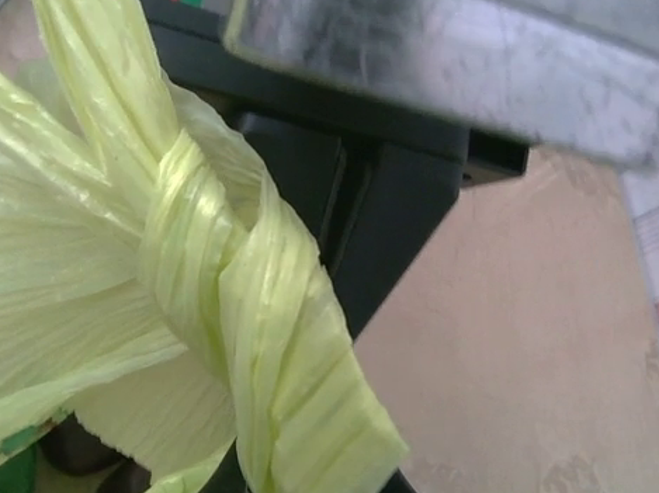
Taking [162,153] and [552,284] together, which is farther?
[552,284]

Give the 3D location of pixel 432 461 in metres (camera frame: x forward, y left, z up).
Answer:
(0.408, -0.073, -0.153)

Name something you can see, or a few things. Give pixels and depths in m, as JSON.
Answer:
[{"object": "handle strip", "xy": [281, 410], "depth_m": 0.071}, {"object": "knot", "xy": [196, 249], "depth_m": 0.074}]

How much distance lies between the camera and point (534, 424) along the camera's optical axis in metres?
0.474

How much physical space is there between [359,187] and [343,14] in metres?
0.063

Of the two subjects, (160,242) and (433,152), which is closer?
(160,242)

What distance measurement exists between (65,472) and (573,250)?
1.765ft

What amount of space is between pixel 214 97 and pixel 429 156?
0.041m

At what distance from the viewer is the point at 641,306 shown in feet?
2.083

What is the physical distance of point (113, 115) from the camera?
0.232ft

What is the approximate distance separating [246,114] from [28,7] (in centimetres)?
41.8

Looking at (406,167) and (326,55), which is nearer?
(326,55)

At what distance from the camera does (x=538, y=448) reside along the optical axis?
18.27 inches

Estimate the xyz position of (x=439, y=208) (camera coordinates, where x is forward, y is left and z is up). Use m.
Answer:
(0.106, -0.021, 0.007)

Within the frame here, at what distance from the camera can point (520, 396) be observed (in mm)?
480

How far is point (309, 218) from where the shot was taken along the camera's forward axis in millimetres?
100

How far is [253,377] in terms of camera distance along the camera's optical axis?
0.072 metres

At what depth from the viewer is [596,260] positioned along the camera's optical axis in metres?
0.634
